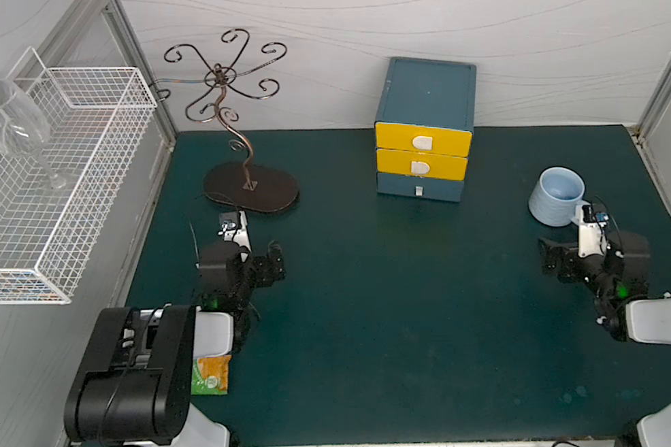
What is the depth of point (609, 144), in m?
1.242
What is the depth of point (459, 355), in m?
0.886
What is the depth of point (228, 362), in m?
0.853
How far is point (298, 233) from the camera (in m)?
1.108
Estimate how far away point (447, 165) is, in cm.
100.7
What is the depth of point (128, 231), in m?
1.100
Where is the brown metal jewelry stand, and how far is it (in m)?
(235, 184), 1.107 m
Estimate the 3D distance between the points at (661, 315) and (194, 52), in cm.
86.2
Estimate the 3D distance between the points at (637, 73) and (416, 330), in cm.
78.1
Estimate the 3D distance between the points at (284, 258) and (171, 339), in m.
0.398
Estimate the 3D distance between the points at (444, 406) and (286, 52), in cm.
67.4
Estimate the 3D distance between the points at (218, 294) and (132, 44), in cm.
61.3
